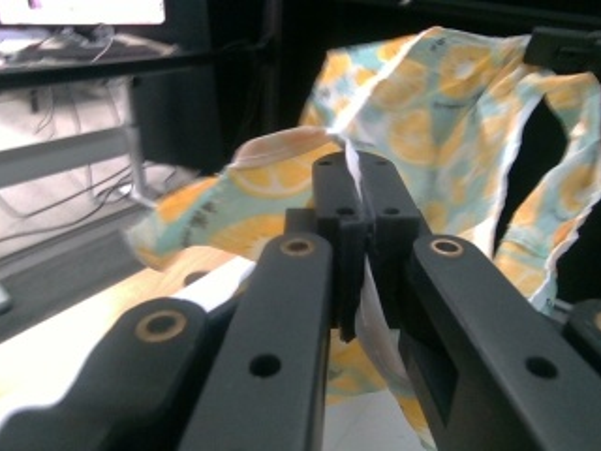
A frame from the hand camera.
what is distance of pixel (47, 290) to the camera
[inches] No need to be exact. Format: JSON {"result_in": 62}
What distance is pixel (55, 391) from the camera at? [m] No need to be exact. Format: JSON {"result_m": 0.44}
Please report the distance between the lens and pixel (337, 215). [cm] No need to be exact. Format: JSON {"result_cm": 9}
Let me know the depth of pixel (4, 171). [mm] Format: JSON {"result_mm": 1626}
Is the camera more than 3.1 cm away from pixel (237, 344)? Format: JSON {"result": true}
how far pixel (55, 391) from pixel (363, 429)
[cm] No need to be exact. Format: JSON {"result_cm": 33}
